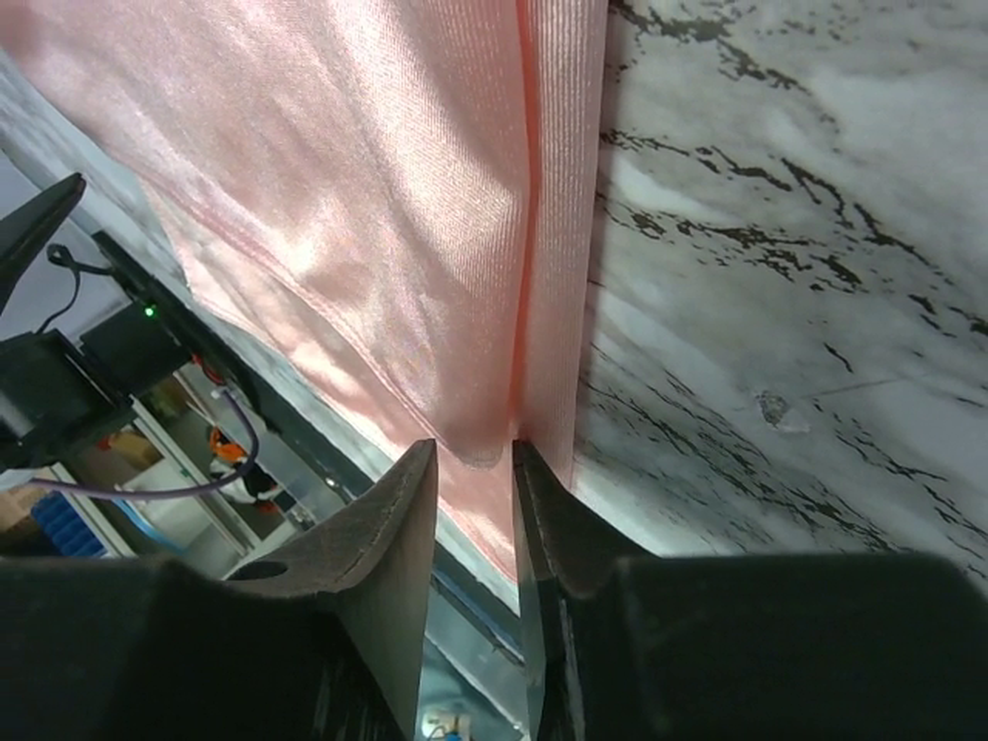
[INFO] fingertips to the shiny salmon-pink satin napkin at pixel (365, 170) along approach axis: 1.1 inches
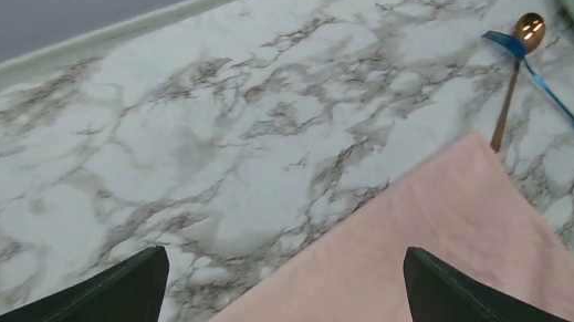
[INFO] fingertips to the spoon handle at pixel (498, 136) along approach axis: 11.9 inches
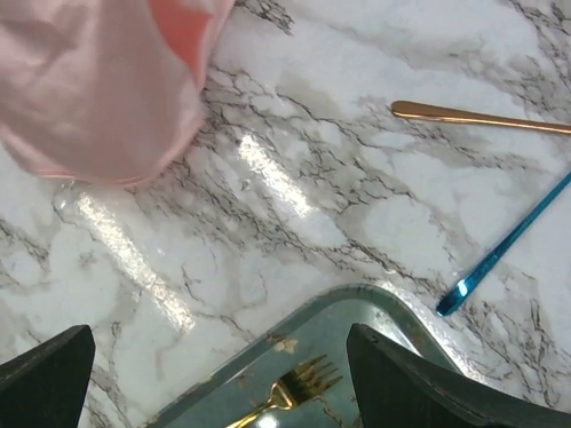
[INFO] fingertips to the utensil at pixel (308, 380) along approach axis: 2.7 inches
